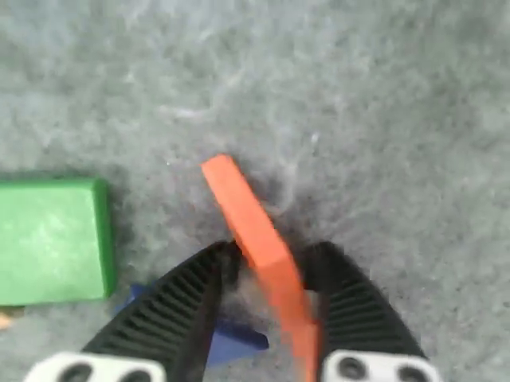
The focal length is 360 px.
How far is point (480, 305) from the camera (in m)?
0.136
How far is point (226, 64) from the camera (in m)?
0.103
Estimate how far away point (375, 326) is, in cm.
8.7
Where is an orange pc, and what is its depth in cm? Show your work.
Position in the image: (245, 208)
Endpoints: (256, 273), (291, 255)
Size in pixels = √((291 − 256)² + (273 − 255)²) = 39 px
True size ≈ 1.2 cm
Distance from the camera = focal length × true size / size in pixels = 360 × 1.2 / 39 = 11.1 cm
